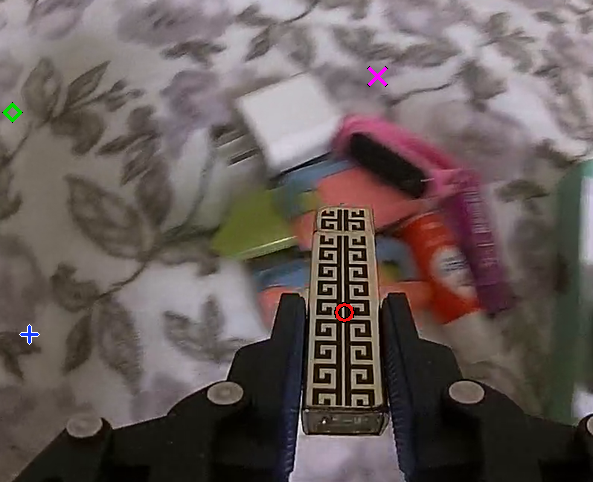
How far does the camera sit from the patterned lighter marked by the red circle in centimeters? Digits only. 12
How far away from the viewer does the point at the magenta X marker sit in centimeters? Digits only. 26
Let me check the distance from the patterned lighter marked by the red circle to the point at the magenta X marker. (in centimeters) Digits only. 19
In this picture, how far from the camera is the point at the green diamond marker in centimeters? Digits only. 22
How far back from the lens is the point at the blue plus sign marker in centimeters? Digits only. 19
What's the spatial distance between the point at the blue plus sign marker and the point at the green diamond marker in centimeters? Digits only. 13
